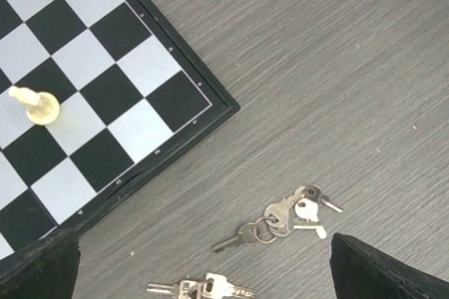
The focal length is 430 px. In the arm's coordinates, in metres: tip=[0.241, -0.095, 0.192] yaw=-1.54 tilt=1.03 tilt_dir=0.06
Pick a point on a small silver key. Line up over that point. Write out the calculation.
Small silver key: pixel (246, 232)
Where the gripper would land: (214, 249)
Offset right in the image ≈ 0.024 m
Offset up in the image ≈ 0.012 m
Image right, in the arm's axes = (cos(yaw), sin(yaw)) = (cos(-1.54), sin(-1.54)) = (0.031, -1.000)
Image up, in the arm's axes = (-sin(yaw), cos(yaw)) = (1.000, 0.031)
Move = offset right × image right + offset up × image up = 0.024 × (0.031, -1.000) + 0.012 × (1.000, 0.031) = (0.013, -0.024) m
New position = tip + move = (0.241, -0.095) + (0.013, -0.024) = (0.254, -0.119) m
Distance to move = √(0.013² + (-0.024)²) = 0.027 m
Lined up before the move (within 0.02 m)? 0.027 ≥ 0.02, so no
